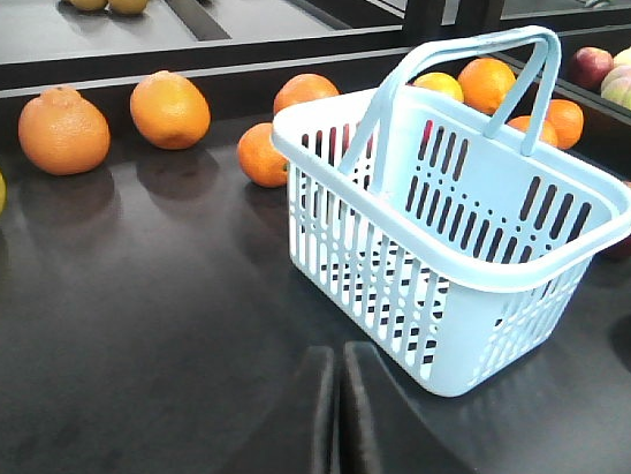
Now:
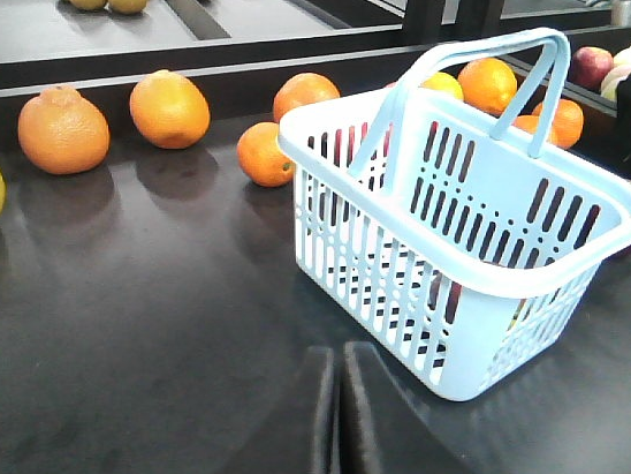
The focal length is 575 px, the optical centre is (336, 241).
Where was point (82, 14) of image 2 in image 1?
[82, 15]
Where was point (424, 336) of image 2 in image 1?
[414, 332]
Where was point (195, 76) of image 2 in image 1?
[195, 77]
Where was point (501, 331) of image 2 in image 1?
[490, 326]
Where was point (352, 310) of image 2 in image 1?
[345, 307]
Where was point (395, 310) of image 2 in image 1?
[386, 307]
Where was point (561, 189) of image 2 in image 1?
[553, 187]
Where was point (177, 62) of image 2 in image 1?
[178, 63]
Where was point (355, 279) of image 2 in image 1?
[347, 276]
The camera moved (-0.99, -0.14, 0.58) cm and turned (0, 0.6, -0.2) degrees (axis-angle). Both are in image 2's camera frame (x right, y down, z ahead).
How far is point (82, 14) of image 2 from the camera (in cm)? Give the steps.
Same point in image 1: (82, 15)
Lens distortion: small
Corrected for the turn = (82, 15) rotated by (0, -0.6, 0.2) degrees = (76, 13)
Parallax in x = 76 - 82 = -6 px, too small to triangulate
Depth ~ 111.3 cm
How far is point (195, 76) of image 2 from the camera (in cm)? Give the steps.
Same point in image 1: (195, 77)
Lens distortion: small
Corrected for the turn = (195, 77) rotated by (0, -0.6, 0.2) degrees = (189, 76)
Parallax in x = 189 - 195 = -6 px, too small to triangulate
Depth ~ 76.7 cm
